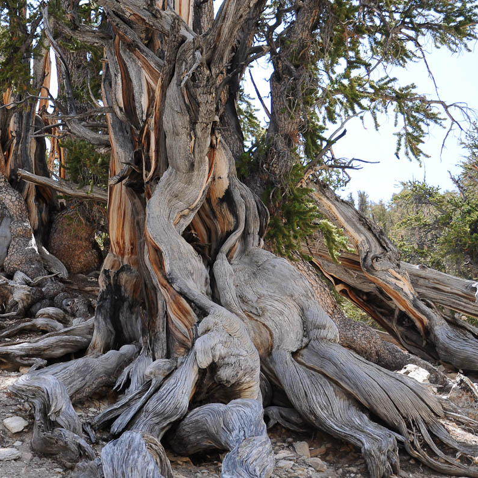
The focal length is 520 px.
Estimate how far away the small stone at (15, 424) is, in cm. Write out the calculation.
Endpoints: (2, 424), (28, 424)
True size ≈ 15.4 cm
Size in the image = 28 - 2 = 26 px
Distance = focal length * true size / size in the image = 520 * 15.4 / 26 = 308.0 cm
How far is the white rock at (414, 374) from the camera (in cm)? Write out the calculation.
Endpoints: (399, 370), (429, 383)
True size ≈ 29.9 cm
Size in the image = sqrt((429 - 399)^2 + (383 - 370)^2) = 33 px
Distance = focal length * true size / size in the image = 520 * 29.9 / 33 = 471.2 cm
